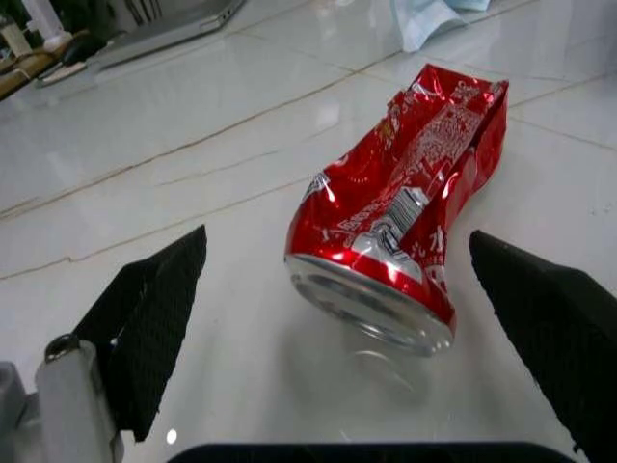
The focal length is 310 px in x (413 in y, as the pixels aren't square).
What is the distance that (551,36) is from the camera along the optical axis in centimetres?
22.8

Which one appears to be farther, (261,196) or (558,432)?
(261,196)

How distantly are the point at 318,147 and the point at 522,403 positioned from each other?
6.49 inches

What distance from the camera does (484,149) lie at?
131 millimetres

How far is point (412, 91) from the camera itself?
0.501 ft

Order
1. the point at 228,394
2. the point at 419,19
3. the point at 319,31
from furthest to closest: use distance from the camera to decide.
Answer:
the point at 319,31
the point at 419,19
the point at 228,394

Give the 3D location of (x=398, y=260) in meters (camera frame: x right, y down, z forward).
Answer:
(0.025, 0.006, 0.084)

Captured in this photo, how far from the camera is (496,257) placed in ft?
0.329

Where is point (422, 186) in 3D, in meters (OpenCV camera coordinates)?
(0.040, -0.012, 0.108)

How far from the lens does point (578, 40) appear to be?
215 millimetres

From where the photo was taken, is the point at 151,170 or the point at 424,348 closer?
the point at 424,348

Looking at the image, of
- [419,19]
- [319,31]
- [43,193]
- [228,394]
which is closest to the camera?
[228,394]

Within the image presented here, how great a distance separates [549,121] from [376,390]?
6.17 inches

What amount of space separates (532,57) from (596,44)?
1.38 inches

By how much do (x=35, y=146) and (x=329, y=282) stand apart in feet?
1.739

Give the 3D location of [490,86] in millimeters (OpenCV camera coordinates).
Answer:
(85, -51, 143)

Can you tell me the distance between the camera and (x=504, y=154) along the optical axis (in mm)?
169

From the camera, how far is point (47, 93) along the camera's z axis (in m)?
0.650

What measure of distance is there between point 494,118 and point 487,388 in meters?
0.083

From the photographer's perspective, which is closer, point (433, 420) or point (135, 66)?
point (433, 420)

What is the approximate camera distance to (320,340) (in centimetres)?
13.5

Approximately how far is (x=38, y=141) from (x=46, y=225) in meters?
0.248

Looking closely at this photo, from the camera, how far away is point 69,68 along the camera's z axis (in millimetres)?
729
